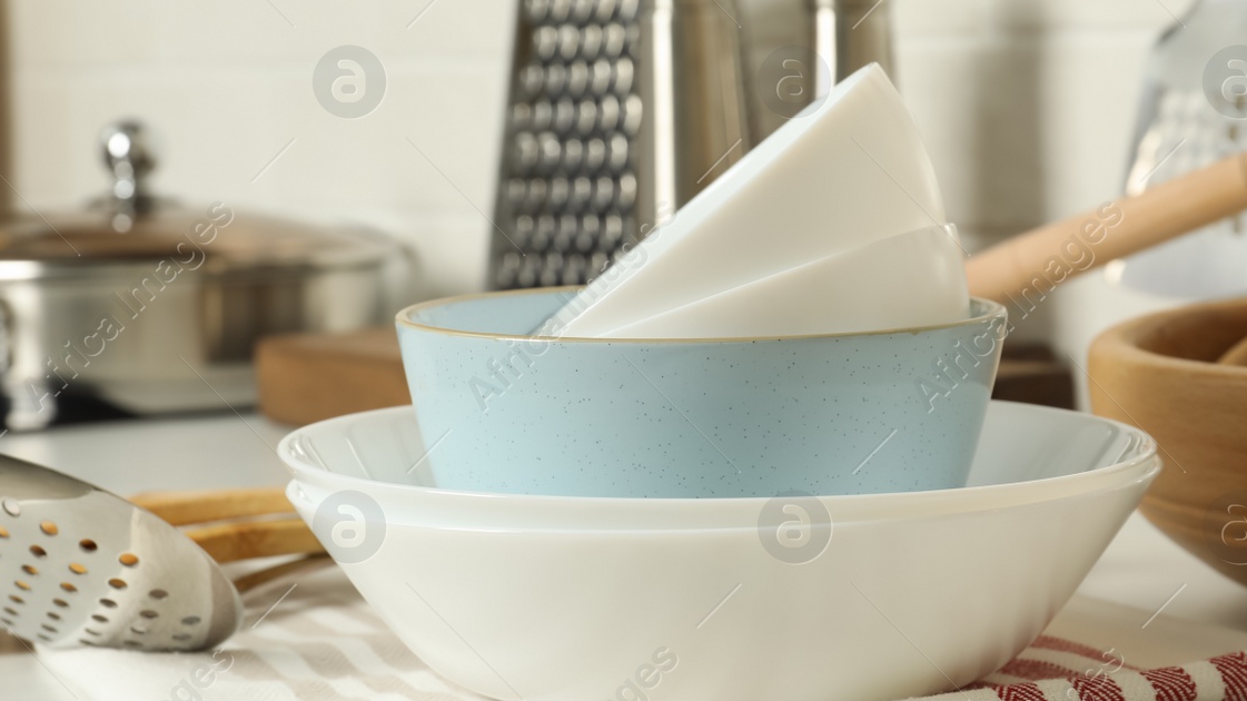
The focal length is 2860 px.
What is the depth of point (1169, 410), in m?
0.76
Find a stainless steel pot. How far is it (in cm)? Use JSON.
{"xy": [107, 303], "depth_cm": 126.4}
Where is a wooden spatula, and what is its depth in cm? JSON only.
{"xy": [159, 503], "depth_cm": 85.3}
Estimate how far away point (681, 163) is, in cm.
116.5
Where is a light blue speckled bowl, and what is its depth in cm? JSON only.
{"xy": [691, 406], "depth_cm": 66.2}
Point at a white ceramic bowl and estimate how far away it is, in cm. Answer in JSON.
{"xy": [721, 572], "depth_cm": 64.0}
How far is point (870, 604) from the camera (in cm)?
64.8
